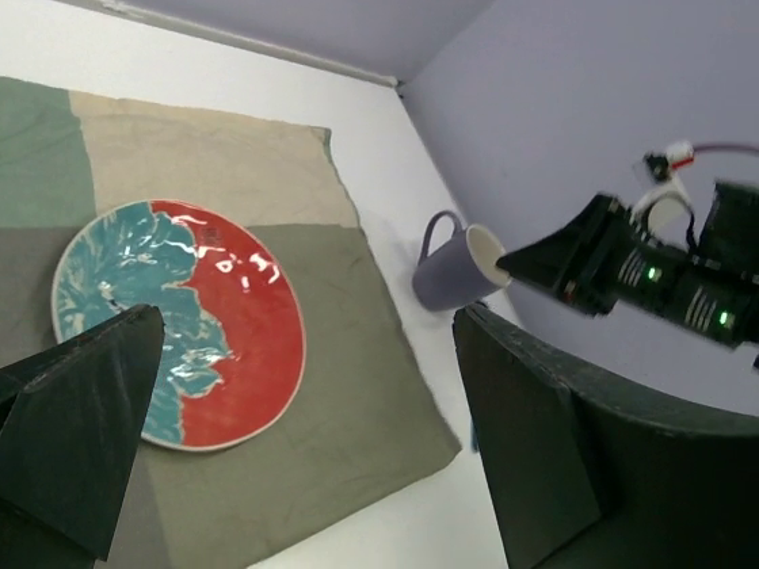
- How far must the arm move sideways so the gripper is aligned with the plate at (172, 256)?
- 128 mm left, approximately.
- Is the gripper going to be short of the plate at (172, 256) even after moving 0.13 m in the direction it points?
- yep
